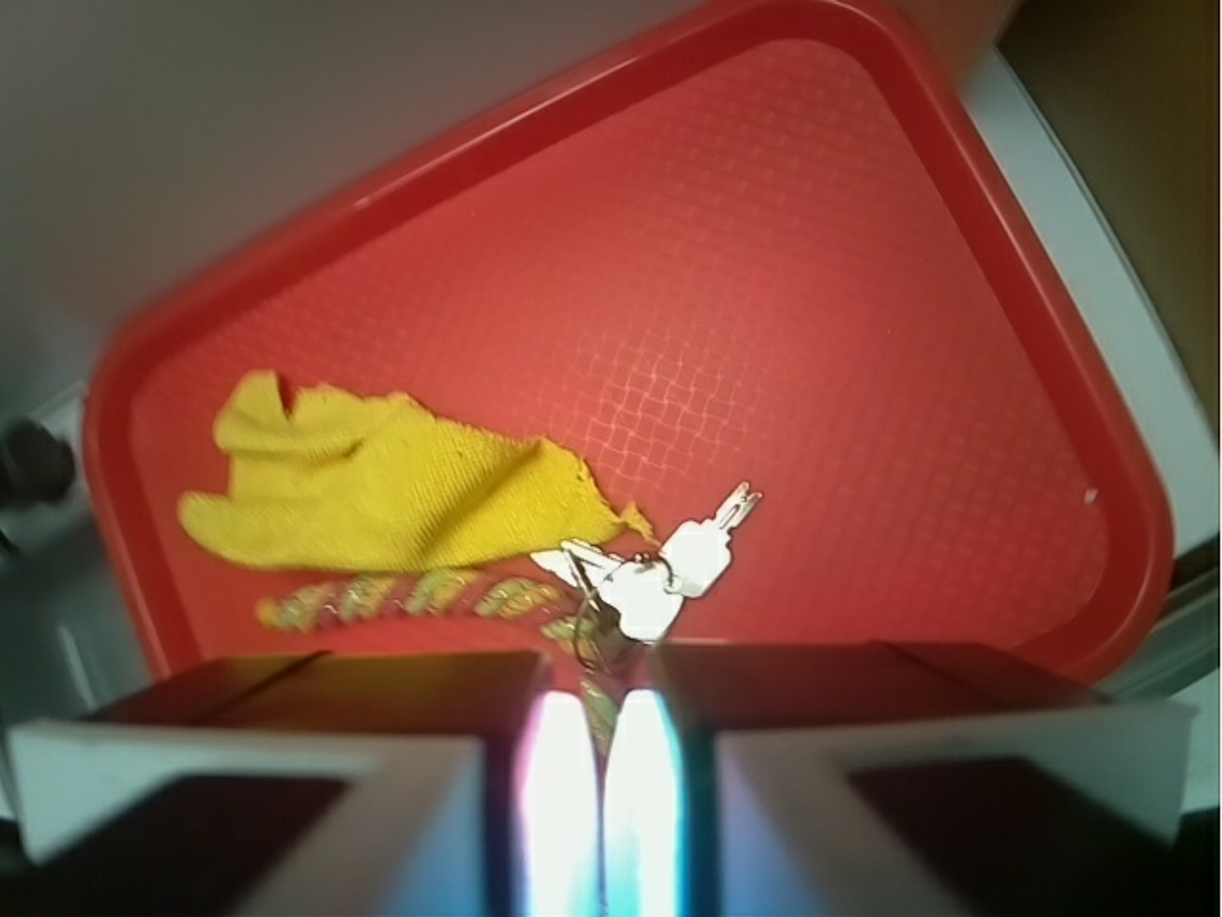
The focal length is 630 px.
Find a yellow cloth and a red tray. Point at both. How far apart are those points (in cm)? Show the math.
Yellow cloth: pixel (371, 486), depth ≈ 23.7 cm
Red tray: pixel (736, 253), depth ≈ 25.1 cm
Difference in the image plane ≈ 17.0 cm
Depth difference = 25.1 - 23.7 = 1.4 cm
Distance = √(difference in the image plane² + depth difference²) = √(17.0² + 1.4²) = 17.1 cm
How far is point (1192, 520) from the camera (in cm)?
22.1
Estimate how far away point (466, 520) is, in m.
0.252
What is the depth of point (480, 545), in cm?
25.3
